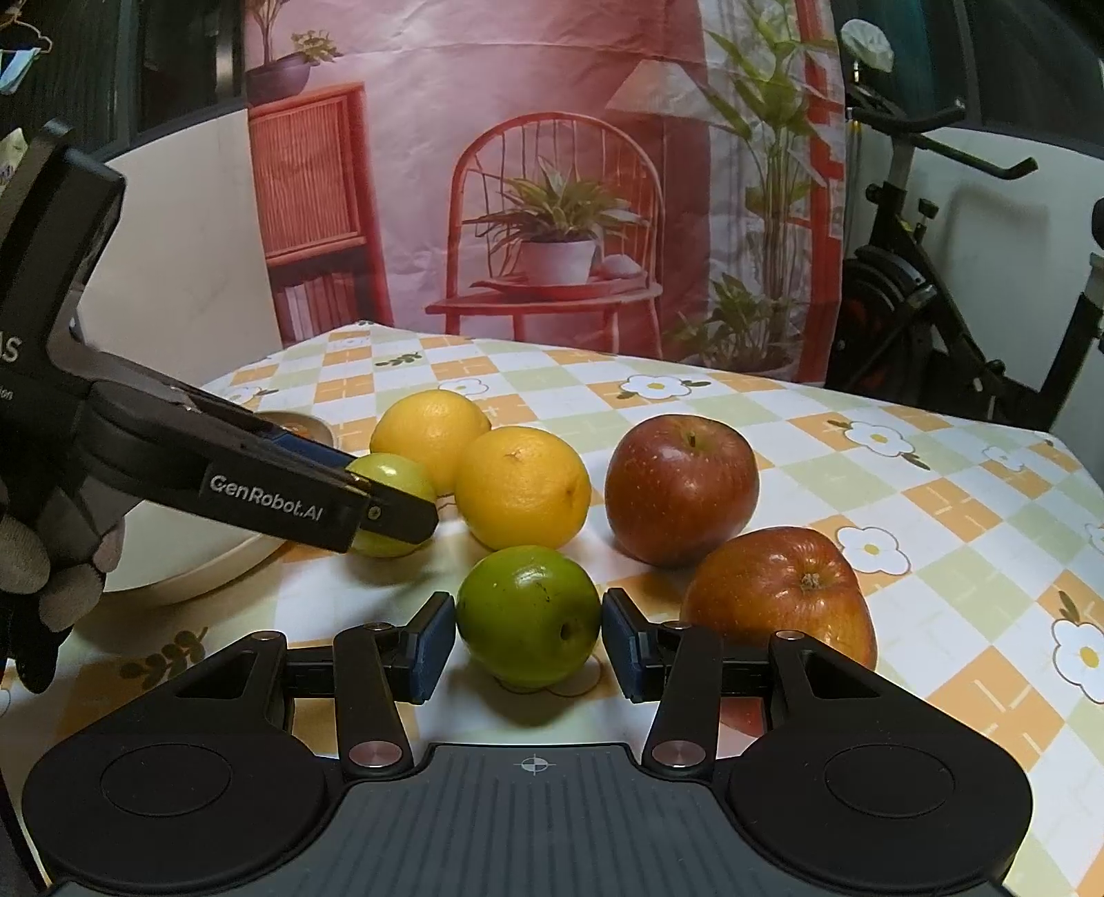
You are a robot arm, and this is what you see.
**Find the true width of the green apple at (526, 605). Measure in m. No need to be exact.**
0.04

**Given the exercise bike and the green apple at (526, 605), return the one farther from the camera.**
exercise bike

